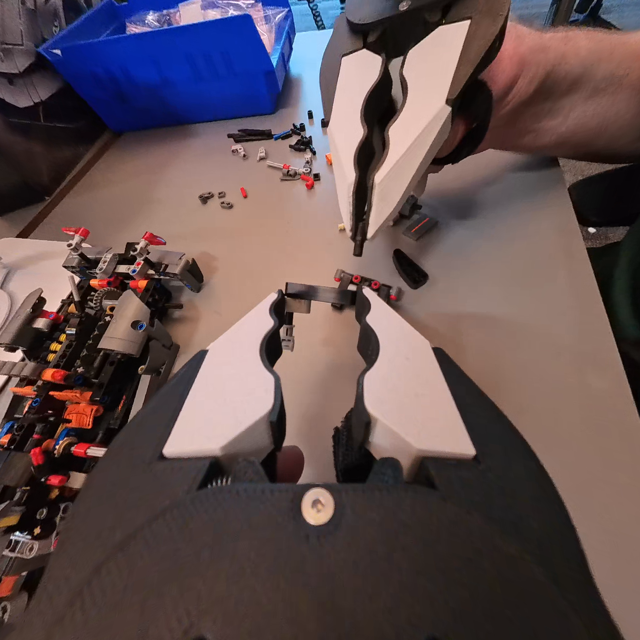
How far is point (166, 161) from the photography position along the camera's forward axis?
36.6cm

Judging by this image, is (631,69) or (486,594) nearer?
(486,594)

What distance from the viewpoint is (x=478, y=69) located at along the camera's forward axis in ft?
0.39

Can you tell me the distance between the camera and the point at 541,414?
0.17 m

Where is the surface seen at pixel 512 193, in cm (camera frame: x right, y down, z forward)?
(18.5, -12.2, 25.8)

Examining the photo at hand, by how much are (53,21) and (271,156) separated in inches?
13.72

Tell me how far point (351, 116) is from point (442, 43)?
0.05m

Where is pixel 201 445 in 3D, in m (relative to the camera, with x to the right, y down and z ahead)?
(-0.028, 0.030, 0.063)

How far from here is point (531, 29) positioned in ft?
0.53

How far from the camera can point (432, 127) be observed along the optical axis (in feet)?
0.40

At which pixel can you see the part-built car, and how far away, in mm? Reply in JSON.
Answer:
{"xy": [86, 346], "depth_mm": 190}

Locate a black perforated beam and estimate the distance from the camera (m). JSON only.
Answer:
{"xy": [318, 294], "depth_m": 0.143}

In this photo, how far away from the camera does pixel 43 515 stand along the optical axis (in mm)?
152

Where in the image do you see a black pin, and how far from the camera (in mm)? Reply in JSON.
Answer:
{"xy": [357, 246], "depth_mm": 135}

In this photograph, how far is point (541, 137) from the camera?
0.23 meters

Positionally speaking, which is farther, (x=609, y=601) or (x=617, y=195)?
(x=617, y=195)

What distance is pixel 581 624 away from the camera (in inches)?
1.56

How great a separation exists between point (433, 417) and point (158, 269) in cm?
24.0

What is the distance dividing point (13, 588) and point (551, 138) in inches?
18.70

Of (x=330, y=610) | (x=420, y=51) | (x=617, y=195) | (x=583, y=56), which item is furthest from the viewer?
(x=617, y=195)
